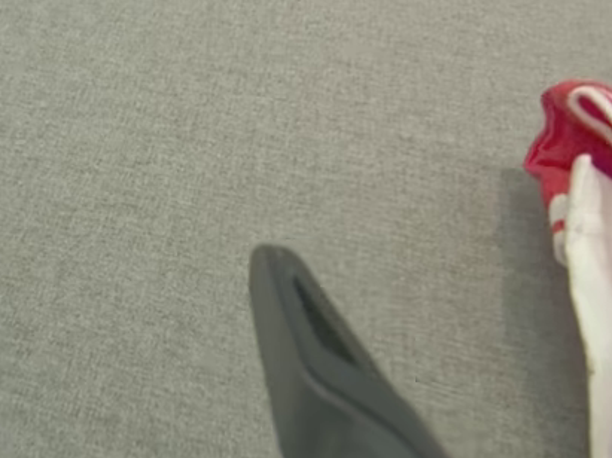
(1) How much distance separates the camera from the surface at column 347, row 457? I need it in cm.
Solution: Close to 7.8 cm.
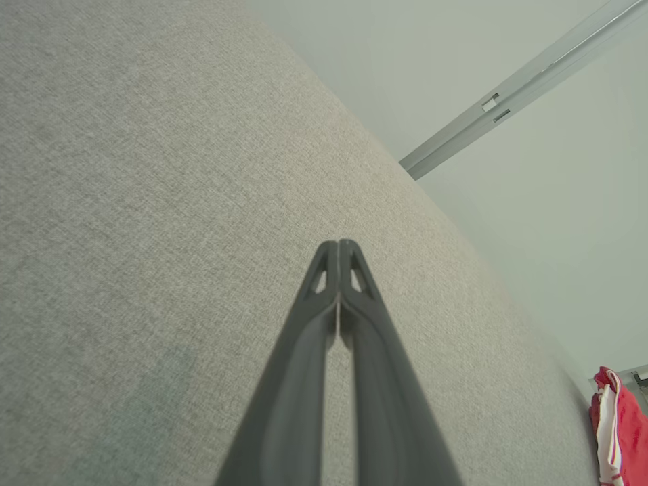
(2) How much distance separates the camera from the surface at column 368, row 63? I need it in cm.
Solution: Close to 65.7 cm.
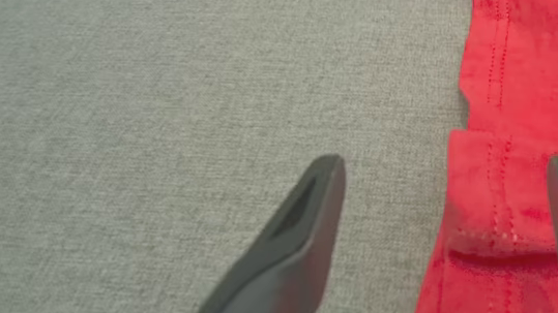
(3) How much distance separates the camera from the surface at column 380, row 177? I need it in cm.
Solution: Close to 16.7 cm.
